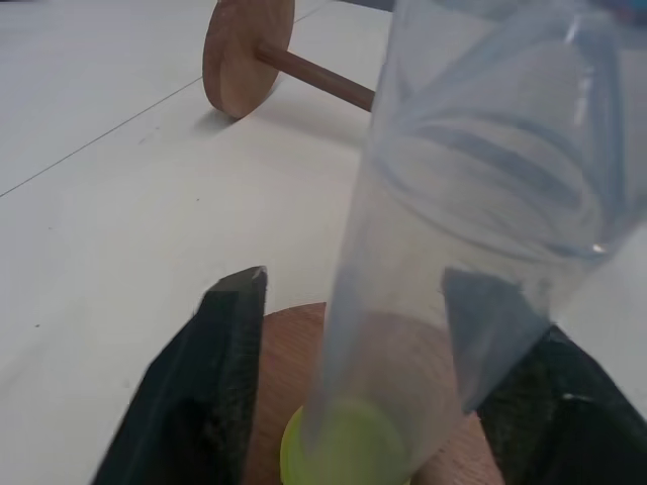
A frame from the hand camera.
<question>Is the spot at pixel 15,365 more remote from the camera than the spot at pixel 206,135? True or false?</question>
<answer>false</answer>
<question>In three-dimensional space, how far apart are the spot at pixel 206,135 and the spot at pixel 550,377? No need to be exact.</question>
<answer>0.23 m</answer>
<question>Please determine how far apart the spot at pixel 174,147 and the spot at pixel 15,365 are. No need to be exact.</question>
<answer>0.14 m</answer>
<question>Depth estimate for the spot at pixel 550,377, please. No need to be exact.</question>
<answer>0.07 m</answer>
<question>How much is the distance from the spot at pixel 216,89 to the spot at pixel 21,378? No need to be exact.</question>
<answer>0.17 m</answer>
